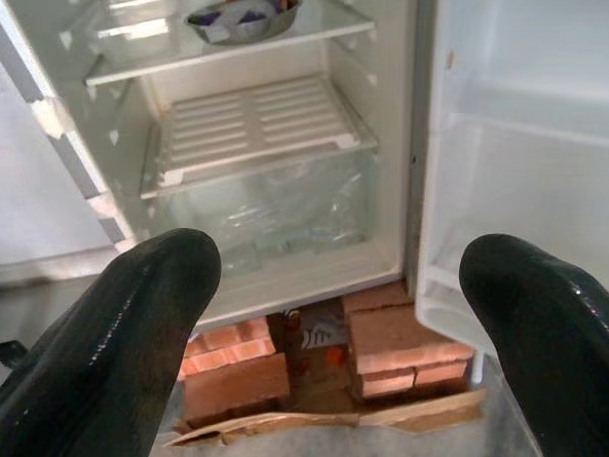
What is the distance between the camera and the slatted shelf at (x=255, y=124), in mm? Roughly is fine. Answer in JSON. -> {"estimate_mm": 684}
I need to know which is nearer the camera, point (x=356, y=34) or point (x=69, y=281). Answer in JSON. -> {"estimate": "point (x=356, y=34)"}
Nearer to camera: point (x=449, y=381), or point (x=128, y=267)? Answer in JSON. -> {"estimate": "point (x=128, y=267)"}
